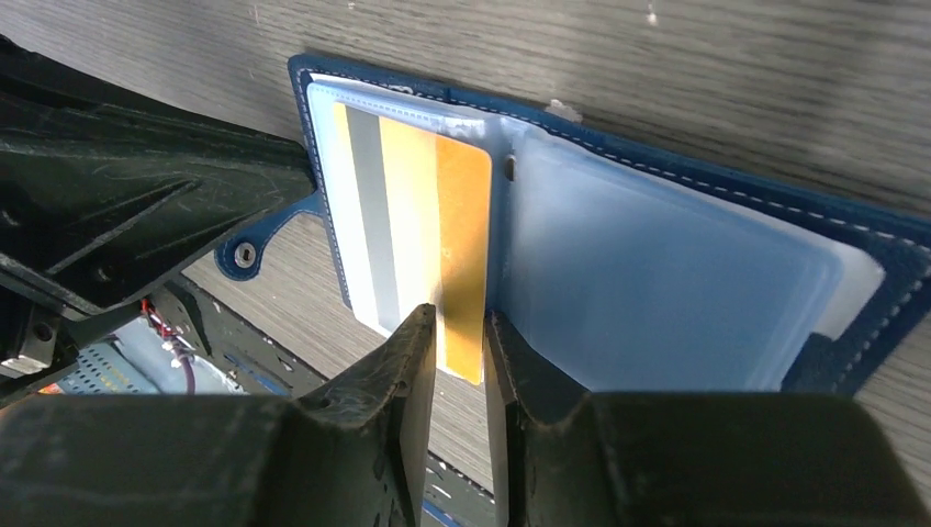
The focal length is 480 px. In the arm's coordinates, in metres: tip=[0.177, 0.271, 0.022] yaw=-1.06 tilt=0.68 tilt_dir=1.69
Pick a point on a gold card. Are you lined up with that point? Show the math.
Gold card: pixel (461, 220)
Spot straight below the gripper: (461, 316)
Error right in the image ≈ 0.000 m
Error up in the image ≈ 0.035 m
Image right, in the arm's axes = (cos(yaw), sin(yaw)) = (cos(-1.06), sin(-1.06)) = (0.489, -0.872)
Image up, in the arm's axes = (-sin(yaw), cos(yaw)) = (0.872, 0.489)
Move = error right × image right + error up × image up = 0.000 × (0.489, -0.872) + 0.035 × (0.872, 0.489) = (0.031, 0.017) m
New position = tip + move = (0.177, 0.271) + (0.031, 0.017) = (0.208, 0.288) m
Distance to move = √(0.031² + 0.017²) = 0.035 m
Lined up (within 0.02 m)? 0.035 ≥ 0.02, so no
